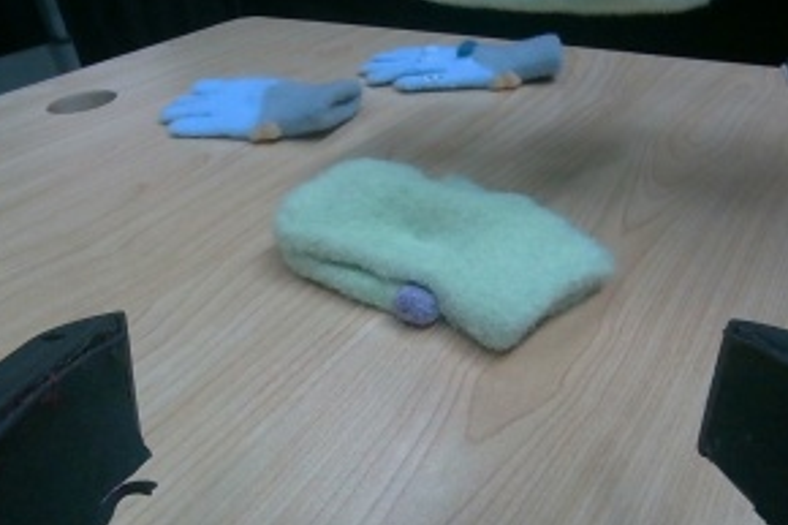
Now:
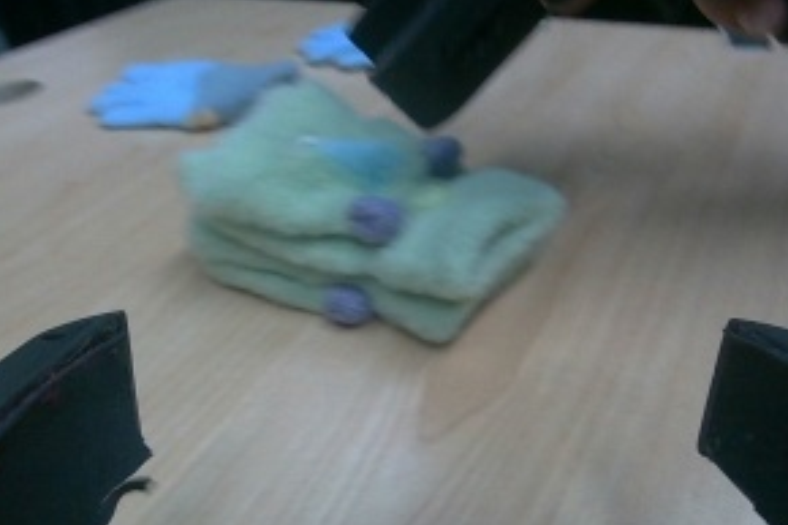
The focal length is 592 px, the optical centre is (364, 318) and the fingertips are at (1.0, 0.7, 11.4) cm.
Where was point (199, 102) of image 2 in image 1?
[264, 116]
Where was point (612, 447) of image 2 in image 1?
[656, 458]
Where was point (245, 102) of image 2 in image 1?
[307, 116]
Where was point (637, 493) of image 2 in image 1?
[680, 504]
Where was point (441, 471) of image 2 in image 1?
[487, 470]
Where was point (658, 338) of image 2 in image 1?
[707, 359]
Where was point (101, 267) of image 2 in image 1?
[170, 262]
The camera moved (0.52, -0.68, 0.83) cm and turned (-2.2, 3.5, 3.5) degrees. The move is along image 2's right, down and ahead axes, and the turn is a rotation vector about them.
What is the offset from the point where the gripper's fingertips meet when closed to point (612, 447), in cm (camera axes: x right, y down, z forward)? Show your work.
Same point in image 1: (656, 458)
Lens distortion: small
Corrected for the turn = (656, 458) rotated by (2.2, -3.5, -3.5) degrees = (617, 414)
Shift in y = 414 - 447 = -33 px
Pixels from centre = 414 - 318 = 96 px
Depth = (focal length * move down - pixels from centre * move ahead) / shift = (592 * (-0.68) - 96 * 0.83) / (-33) = (-402.56 - 79.68) / (-33) = -482.24 / (-33) = 14.6 cm
Right of the camera = (x - centre x) * depth / focal length = (612 - 364) * 14.6 / 592 = 6.1 cm
Down from the camera = (y - centre y) * depth / focal length = (447 - 318) * 14.6 / 592 = 3.2 cm
Offset = (right, down, depth) - fingertips = (6.1, 3.2, 14.6) - (1.0, 0.7, 11.4) = (5.1, 2.5, 3.2) cm
Between the fingers? no
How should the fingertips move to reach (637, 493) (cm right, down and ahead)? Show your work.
Same point in image 1: (680, 504)
Lens distortion: small
Corrected for the turn = (680, 504) rotated by (2.2, -3.5, -3.5) degrees = (642, 456)
Shift in y = 456 - 493 = -37 px
Pixels from centre = 456 - 318 = 138 px
Depth = (focal length * move down - pixels from centre * move ahead) / shift = (592 * (-0.68) - 138 * 0.83) / (-37) = (-402.56 - 114.54) / (-37) = -517.1 / (-37) = 14.0 cm
Right of the camera = (x - centre x) * depth / focal length = (637 - 364) * 14.0 / 592 = 6.5 cm
Down from the camera = (y - centre y) * depth / focal length = (493 - 318) * 14.0 / 592 = 4.1 cm
Offset = (right, down, depth) - fingertips = (6.5, 4.1, 14.0) - (1.0, 0.7, 11.4) = (5.5, 3.4, 2.6) cm
Between the fingers? no
